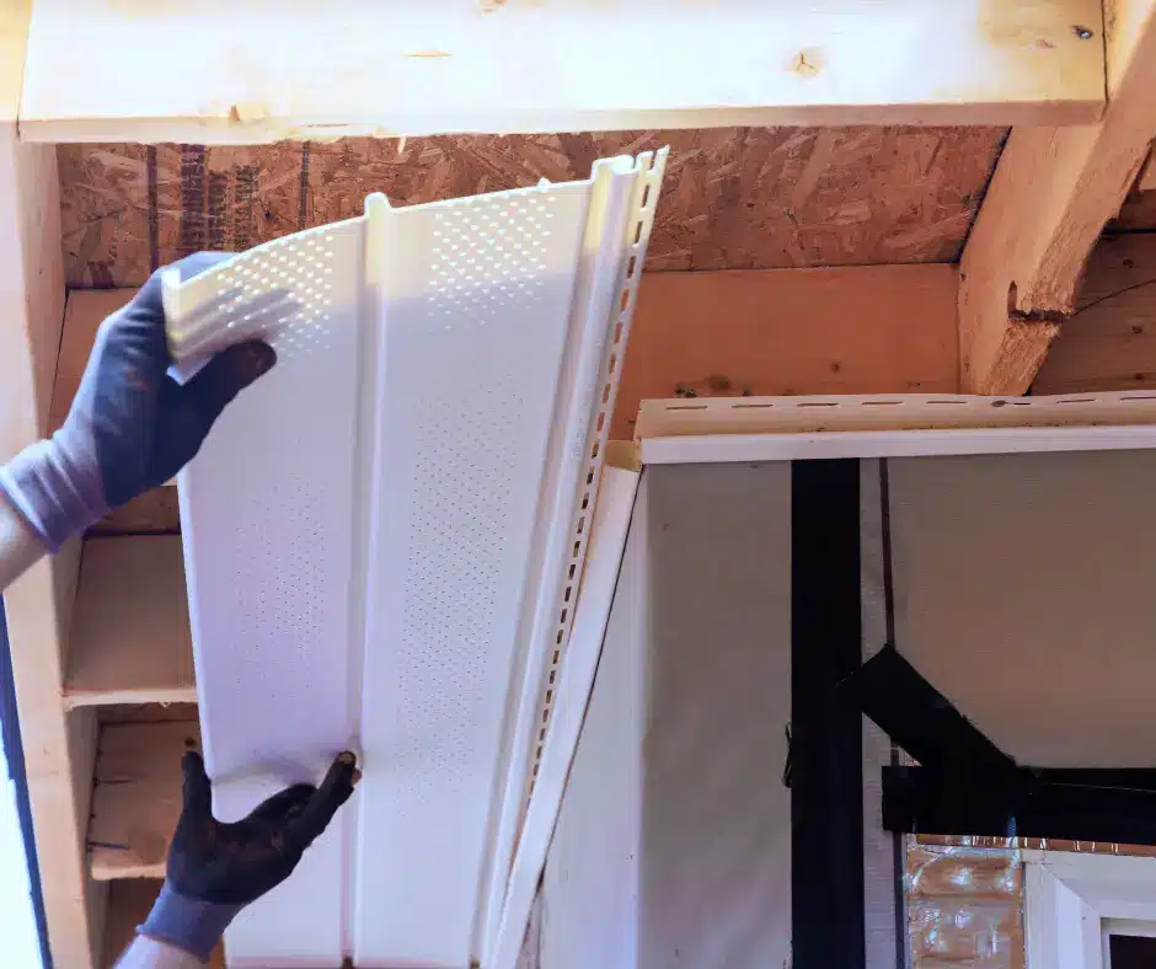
Query: Tell me the width of the gray work glove seen at (237, 852) in the real world.
1. 0.113 m
2. 0.027 m
3. 0.056 m
Result: 1
Query: If I'm looking through this camera, how far away is the gray work glove seen at (237, 852)?
1. 0.248 m
2. 0.538 m
3. 1.168 m
Result: 3
